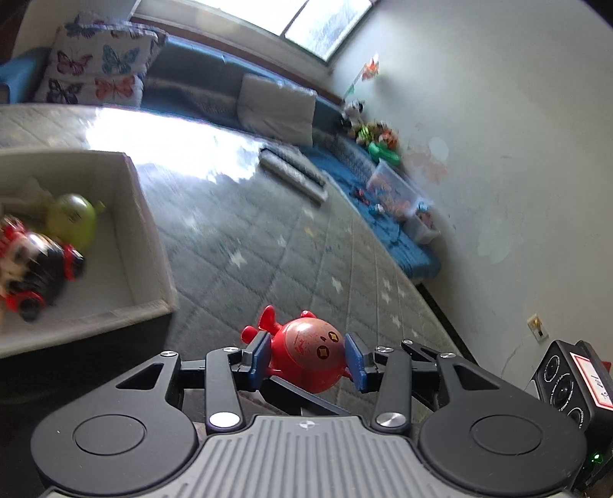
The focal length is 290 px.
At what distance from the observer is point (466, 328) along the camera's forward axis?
1765 millimetres

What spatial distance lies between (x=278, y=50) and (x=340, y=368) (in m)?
2.881

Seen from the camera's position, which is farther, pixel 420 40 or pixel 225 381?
pixel 420 40

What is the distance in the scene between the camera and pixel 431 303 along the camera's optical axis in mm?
1930

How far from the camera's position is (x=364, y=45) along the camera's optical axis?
86.02 inches

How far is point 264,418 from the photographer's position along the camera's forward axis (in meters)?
0.061

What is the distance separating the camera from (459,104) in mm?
1676

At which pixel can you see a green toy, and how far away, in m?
(73, 220), 0.163 m

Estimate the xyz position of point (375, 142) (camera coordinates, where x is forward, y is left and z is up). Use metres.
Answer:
(2.043, -0.520, 0.982)

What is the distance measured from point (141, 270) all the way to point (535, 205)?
2041mm

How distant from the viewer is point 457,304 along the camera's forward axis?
1811mm

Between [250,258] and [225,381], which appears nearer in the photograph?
[225,381]

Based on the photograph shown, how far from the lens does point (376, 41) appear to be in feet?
6.824

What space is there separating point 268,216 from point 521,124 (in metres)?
2.018

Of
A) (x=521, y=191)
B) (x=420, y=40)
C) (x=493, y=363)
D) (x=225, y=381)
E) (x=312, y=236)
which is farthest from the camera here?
(x=420, y=40)

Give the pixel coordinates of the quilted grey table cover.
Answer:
[245,238]

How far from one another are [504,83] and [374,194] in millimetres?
1387

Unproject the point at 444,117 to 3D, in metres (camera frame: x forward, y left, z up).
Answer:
(1.775, -1.038, 1.153)

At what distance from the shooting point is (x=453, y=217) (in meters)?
1.819

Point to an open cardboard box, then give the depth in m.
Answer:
[153,245], 0.170 m
